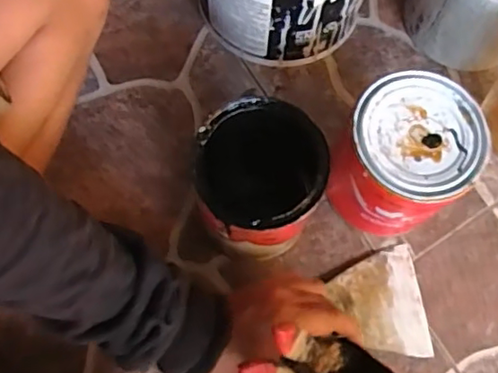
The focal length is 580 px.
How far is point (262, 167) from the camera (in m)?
0.424
